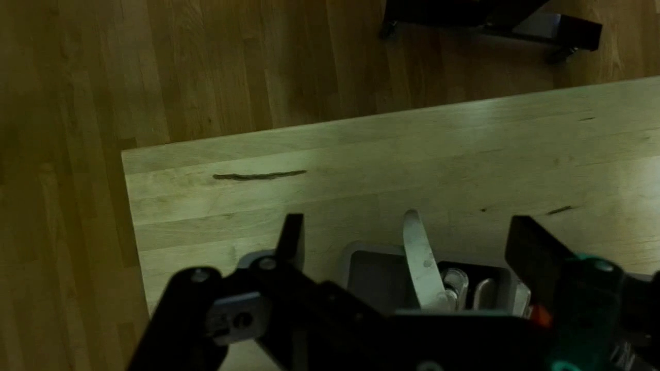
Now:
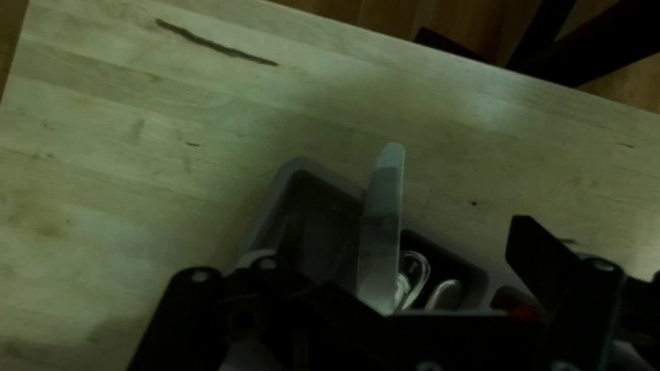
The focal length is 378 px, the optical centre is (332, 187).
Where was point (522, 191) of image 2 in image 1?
[516, 186]
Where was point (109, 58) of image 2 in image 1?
[194, 215]
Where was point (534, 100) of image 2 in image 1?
[502, 116]
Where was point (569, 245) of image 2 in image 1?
[567, 211]
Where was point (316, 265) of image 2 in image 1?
[388, 296]
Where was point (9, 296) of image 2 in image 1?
out of view
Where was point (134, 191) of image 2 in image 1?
hidden
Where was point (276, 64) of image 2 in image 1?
[305, 170]
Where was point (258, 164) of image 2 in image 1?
[321, 244]
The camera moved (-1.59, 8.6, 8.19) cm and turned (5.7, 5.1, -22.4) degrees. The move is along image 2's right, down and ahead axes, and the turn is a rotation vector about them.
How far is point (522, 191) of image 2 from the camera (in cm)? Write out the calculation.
In image 1: (516, 186)
Lens distortion: small
Without the rotation = (516, 186) rotated by (-5.7, -5.1, 22.4) degrees = (459, 284)
Shift in y = 284 − 191 = 93 px
Pixels from centre = 284 − 187 = 97 px
Depth = (focal length × move down − pixels from centre × move ahead) / shift = (378 × 8.6 − 97 × 8.19) / 93 = (3250.8 − 794.43) / 93 = 2456.37 / 93 = 26.4 cm
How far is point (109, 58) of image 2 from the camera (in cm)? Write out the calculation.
In image 1: (194, 215)
Lens distortion: small
Without the rotation = (194, 215) rotated by (-5.7, -5.1, 22.4) degrees = (147, 190)
Shift in y = 190 − 58 = 132 px
Pixels from centre = 190 − 187 = 3 px
Depth = (focal length × move down − pixels from centre × move ahead) / shift = (378 × 8.6 − 3 × 8.19) / 132 = (3250.8 − 24.57) / 132 = 3226.23 / 132 = 24.4 cm
